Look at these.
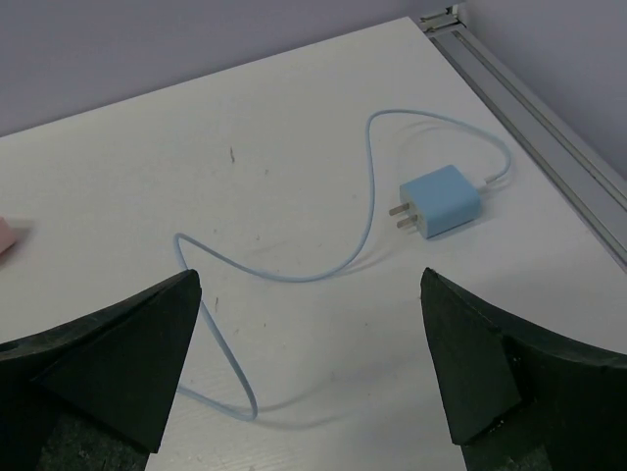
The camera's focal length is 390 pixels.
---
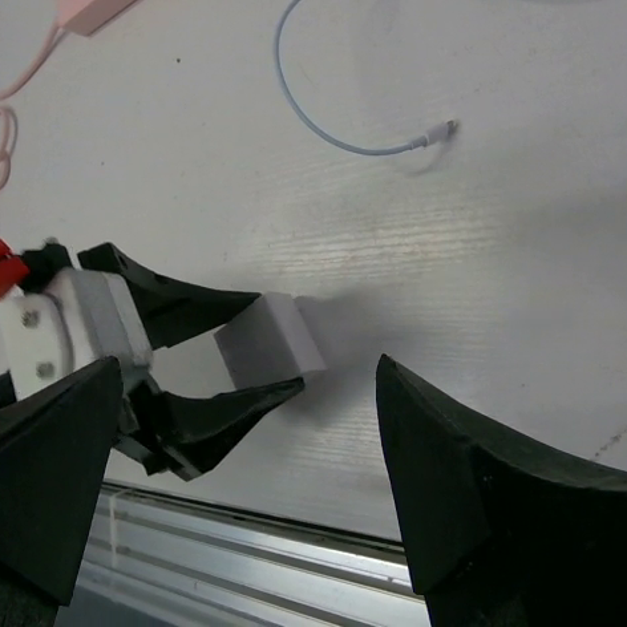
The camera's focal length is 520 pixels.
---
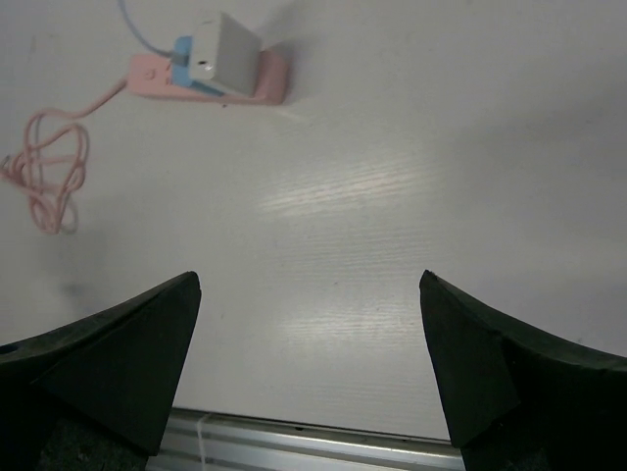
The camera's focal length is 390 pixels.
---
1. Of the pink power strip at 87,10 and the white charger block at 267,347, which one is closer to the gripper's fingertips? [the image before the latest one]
the white charger block
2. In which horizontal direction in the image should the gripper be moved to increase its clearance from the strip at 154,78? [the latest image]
right
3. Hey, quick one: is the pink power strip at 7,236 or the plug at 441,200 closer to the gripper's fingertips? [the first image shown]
the plug
